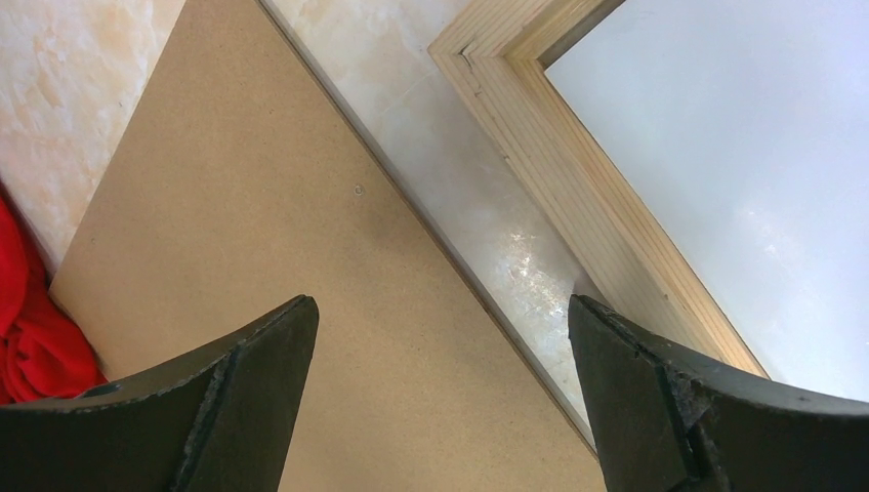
<question>How far apart sideways are the gripper tips and the red cloth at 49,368, and in what direction?</question>
<answer>Left 260 millimeters</answer>
<question>How far does the TCP still need to travel forward to reach the level of the red cloth?</question>
<answer>Approximately 43 millimeters</answer>
<question>Can you tell how far the brown backing board at 248,212 is from the camera?</question>
<answer>Approximately 200 millimeters</answer>
<question>how far is the brown backing board at 248,212 off the gripper centerline, left or right?</question>
<answer>Left 88 millimeters</answer>
